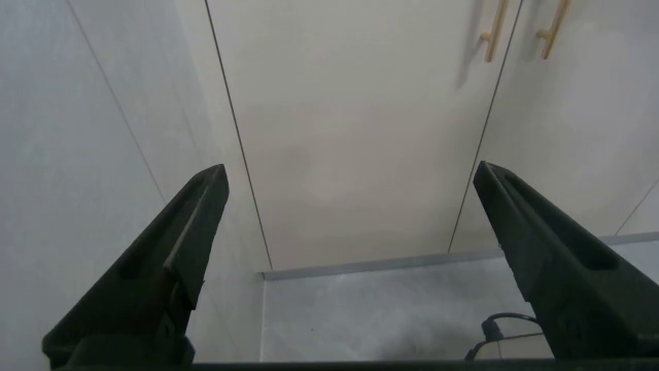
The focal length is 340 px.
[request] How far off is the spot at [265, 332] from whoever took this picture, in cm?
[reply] Roughly 74.5 cm from the viewpoint.
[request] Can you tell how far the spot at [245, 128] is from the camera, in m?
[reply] It's 0.515 m away.
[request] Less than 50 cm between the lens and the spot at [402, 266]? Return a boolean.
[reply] false
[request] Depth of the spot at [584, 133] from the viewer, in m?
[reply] The camera is 0.587 m from the spot at [584, 133].
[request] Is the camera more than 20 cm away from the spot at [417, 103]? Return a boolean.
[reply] true
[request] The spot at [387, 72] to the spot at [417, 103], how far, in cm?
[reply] That's roughly 7.2 cm.
